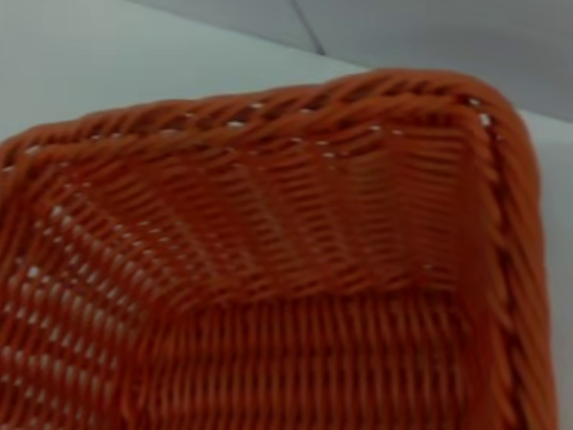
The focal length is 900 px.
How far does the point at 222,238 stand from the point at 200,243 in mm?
11

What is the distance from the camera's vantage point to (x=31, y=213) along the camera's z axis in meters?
0.317

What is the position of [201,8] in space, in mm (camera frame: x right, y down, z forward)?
(-41, -99, 438)

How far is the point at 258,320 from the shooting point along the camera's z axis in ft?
1.147

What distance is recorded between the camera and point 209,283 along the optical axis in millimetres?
358

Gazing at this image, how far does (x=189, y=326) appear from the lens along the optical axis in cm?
36.1

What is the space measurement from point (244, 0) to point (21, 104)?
149mm

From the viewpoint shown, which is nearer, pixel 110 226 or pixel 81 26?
pixel 110 226

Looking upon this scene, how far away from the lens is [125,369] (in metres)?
0.355

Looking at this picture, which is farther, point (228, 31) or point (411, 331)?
point (228, 31)

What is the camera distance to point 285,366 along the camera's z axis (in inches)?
13.15

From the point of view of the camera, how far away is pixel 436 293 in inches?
12.82

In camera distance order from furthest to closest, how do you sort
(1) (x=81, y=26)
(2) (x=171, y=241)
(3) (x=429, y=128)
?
(1) (x=81, y=26) → (2) (x=171, y=241) → (3) (x=429, y=128)

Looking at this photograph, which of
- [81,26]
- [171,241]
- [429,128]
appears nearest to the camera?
[429,128]

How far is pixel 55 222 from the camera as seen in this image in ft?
1.058

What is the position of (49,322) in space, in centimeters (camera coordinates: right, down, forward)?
(-8.5, 3.9, 32.7)

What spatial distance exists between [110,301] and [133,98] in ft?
0.436

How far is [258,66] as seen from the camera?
425 mm

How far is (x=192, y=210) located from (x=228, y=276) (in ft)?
0.146

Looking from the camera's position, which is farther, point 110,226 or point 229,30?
point 229,30

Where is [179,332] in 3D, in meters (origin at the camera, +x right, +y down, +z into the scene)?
(-0.043, 0.047, 0.362)

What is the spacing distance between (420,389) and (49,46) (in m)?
0.297

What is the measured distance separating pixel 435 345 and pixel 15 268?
14.9 centimetres
